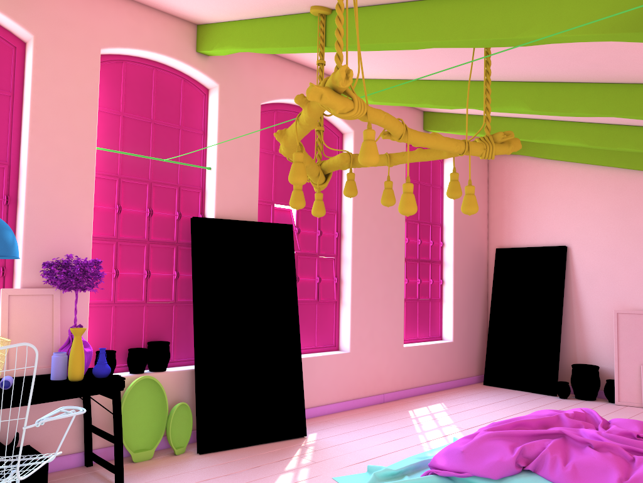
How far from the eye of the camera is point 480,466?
4247mm

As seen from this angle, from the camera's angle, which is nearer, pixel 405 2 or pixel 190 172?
pixel 405 2

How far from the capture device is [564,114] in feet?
16.1

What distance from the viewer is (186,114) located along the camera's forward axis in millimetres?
5733

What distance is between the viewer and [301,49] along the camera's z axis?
4.50 metres

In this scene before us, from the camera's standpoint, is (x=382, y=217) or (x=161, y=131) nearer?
(x=161, y=131)

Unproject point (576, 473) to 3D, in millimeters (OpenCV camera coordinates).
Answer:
(1777, 1566, 3877)

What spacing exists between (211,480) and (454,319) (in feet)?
17.2

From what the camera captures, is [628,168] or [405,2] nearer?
[405,2]

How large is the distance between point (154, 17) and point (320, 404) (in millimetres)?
4536

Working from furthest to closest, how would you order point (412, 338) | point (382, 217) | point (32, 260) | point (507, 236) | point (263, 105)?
point (507, 236) → point (412, 338) → point (382, 217) → point (263, 105) → point (32, 260)

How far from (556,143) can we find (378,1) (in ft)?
13.0

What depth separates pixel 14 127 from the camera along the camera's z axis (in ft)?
15.1

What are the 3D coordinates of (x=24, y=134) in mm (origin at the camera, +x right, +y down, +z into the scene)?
(-2432, -928, 4555)

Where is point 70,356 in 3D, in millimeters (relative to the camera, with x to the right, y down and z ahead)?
(-1849, 800, 4093)

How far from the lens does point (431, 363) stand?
26.9 feet

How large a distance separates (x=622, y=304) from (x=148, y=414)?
650 centimetres

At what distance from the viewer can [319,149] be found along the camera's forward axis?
4.15m

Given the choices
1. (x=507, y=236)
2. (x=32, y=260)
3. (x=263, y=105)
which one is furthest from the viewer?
(x=507, y=236)

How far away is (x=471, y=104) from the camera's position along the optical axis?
5.56 m

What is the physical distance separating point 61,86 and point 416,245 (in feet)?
17.5

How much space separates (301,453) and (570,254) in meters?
5.44

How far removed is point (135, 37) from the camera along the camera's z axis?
16.8ft
